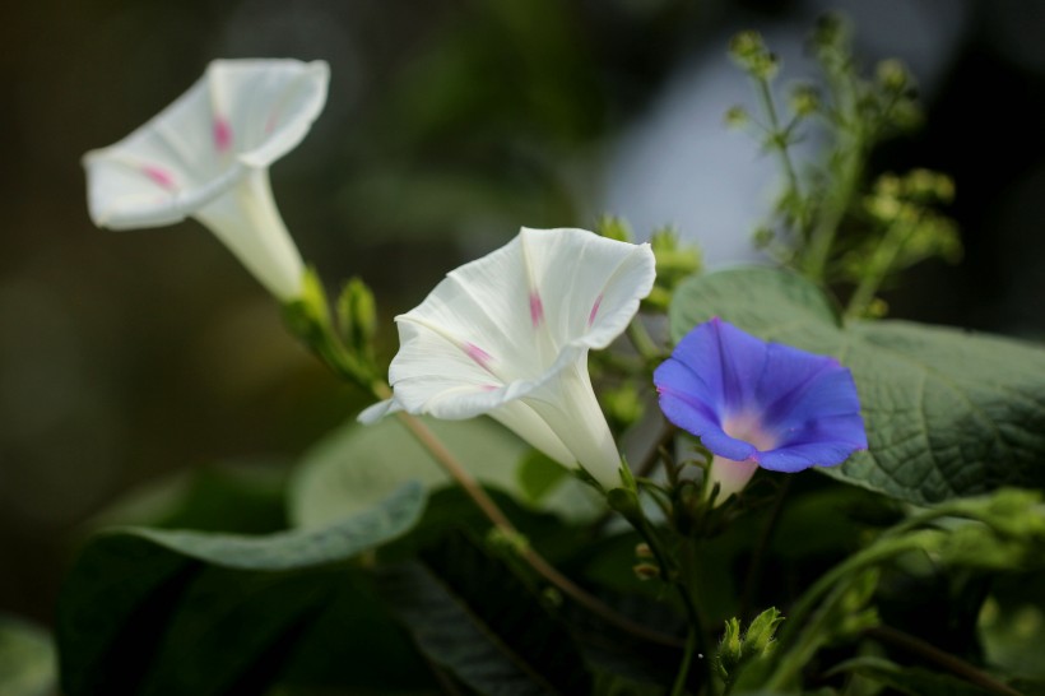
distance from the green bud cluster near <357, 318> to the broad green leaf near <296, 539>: 3.2 inches
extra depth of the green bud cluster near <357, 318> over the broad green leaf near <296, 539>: 2.4 inches
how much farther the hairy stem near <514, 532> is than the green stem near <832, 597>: 5.1 inches
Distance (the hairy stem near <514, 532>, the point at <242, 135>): 5.5 inches
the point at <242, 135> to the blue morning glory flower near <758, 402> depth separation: 4.8 inches
